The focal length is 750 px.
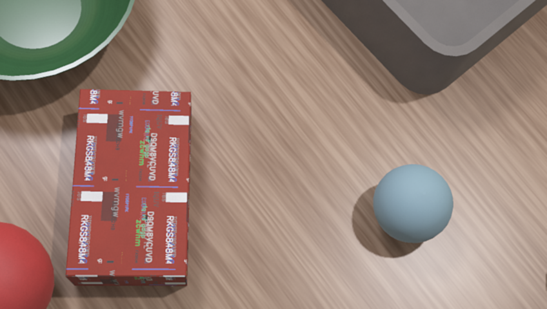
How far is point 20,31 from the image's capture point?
580 mm

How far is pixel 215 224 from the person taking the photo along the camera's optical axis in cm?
54.9

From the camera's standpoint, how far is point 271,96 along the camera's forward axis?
1.923 ft

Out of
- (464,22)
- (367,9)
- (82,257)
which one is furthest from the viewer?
(464,22)

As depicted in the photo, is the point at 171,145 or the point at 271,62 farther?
the point at 271,62

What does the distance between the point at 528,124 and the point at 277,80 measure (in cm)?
20.4

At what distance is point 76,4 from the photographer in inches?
23.30

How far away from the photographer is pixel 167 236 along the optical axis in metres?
0.502

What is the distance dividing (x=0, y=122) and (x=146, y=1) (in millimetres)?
149

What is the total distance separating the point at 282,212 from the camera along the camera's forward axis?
0.556m

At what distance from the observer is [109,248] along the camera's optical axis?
49.6 cm

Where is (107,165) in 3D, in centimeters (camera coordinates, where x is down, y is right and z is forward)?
(0.7, -11.4, 51.4)

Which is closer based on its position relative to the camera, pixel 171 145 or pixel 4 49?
pixel 171 145

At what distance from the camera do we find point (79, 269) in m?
0.490

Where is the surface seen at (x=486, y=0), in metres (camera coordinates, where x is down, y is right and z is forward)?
(-0.130, 0.179, 0.630)

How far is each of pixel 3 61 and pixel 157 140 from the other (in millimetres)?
141

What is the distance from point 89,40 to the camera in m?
0.573

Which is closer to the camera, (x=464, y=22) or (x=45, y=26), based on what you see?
(x=45, y=26)

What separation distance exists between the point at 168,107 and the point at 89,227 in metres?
0.101

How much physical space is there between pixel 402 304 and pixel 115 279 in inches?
8.07

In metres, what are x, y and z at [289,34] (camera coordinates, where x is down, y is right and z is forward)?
(-0.097, 0.013, 0.605)

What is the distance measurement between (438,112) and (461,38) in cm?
7.0

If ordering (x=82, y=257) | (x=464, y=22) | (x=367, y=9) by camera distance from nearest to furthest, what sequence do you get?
(x=82, y=257) < (x=367, y=9) < (x=464, y=22)
